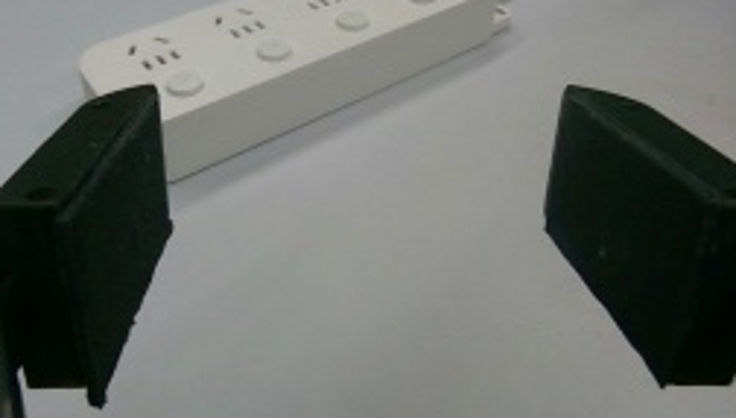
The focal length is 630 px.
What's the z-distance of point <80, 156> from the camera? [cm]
Approximately 8.2 centimetres.
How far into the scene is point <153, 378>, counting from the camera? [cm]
Approximately 19.1 centimetres.
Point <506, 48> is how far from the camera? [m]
Approximately 0.327 metres.
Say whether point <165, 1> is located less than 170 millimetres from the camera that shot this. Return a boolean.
False
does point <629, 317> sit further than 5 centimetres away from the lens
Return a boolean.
True
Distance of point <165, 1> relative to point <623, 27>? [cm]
Approximately 25.6 centimetres.
